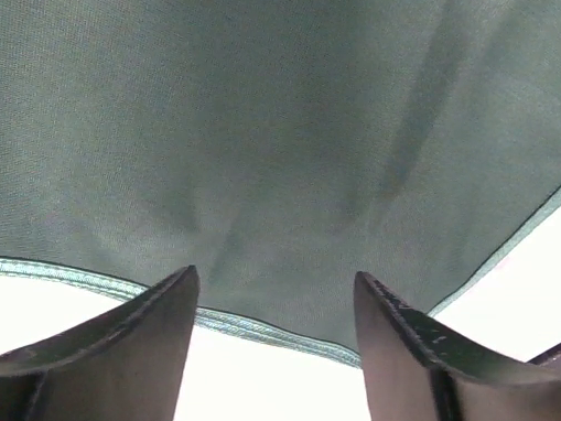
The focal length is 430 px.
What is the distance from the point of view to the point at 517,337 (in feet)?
0.724

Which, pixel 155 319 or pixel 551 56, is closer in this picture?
pixel 155 319

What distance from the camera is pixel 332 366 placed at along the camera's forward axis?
0.224m

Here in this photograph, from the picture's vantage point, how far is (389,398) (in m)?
0.091

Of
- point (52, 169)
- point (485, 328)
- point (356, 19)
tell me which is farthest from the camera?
point (485, 328)

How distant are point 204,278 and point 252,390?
8.8 cm

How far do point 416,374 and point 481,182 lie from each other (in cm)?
11.2

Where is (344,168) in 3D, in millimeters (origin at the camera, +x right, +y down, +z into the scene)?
(23, -15, 155)

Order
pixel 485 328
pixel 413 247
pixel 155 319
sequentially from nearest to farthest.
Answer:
1. pixel 155 319
2. pixel 413 247
3. pixel 485 328

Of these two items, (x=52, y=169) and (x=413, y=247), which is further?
(x=413, y=247)

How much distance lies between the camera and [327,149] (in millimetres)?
150

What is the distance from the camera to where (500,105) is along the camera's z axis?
14.4cm

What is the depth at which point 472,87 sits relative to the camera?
14.0 cm

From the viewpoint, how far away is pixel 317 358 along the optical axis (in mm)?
219

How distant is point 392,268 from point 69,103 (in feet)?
0.449

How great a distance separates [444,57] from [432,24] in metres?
0.011

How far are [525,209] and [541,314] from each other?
74mm

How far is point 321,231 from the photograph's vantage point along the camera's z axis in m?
0.171

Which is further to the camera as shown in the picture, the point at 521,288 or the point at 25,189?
the point at 521,288

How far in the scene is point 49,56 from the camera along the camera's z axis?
0.416 ft

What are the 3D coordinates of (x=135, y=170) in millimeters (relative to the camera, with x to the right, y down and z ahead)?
(-50, -14, 150)

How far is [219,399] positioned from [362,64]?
0.191 m

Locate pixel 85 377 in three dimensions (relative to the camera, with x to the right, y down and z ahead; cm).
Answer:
(-3.2, 2.7, 7.0)
